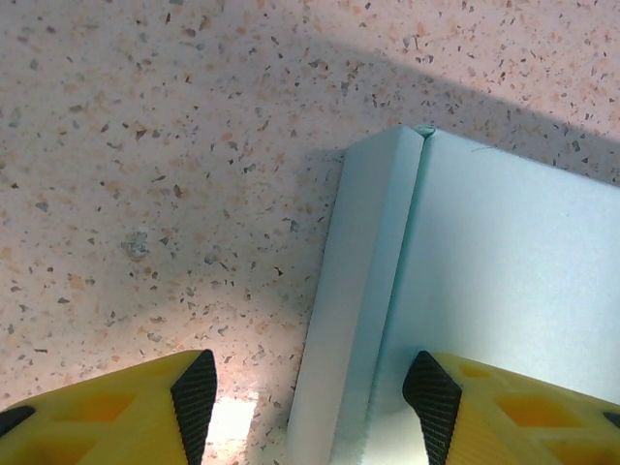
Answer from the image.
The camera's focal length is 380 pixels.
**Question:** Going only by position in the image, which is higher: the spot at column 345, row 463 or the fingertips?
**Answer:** The fingertips.

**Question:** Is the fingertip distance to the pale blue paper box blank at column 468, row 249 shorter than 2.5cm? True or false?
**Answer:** False.

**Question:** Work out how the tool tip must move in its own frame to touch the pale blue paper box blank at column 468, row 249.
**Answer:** 3.9cm right / 2.5cm up / 1.7cm forward.

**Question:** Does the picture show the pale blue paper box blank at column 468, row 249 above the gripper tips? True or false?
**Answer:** True.

